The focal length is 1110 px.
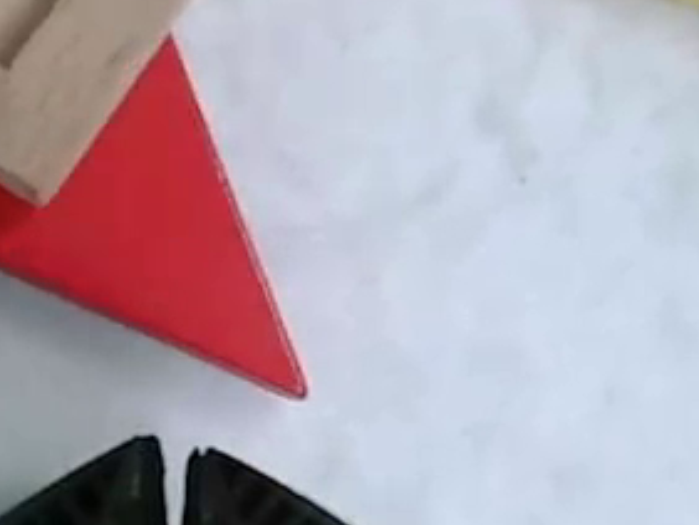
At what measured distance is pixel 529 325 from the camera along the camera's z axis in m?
0.14

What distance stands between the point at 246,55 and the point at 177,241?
0.03m

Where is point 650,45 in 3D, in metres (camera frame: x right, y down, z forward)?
(0.038, -0.027, 0.149)

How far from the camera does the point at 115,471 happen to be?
0.389ft

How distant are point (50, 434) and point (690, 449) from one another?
8.0cm

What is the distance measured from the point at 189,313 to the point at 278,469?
0.072 ft

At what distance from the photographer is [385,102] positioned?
0.457 feet

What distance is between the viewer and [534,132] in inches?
5.66

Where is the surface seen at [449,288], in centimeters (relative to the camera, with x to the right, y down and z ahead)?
(1.2, 0.3, 13.9)

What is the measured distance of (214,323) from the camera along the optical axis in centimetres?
12.7

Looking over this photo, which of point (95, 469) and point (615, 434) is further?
point (615, 434)

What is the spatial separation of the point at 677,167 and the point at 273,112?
5.3 cm

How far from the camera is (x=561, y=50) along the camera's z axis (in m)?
0.15

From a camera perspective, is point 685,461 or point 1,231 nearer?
point 1,231

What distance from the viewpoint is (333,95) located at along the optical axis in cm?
13.8

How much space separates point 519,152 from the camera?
5.63 inches

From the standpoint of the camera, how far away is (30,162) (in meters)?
0.12

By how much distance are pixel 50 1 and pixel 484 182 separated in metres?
0.06

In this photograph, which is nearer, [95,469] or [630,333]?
[95,469]

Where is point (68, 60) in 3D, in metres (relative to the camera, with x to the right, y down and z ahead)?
(-0.032, -0.023, 0.125)
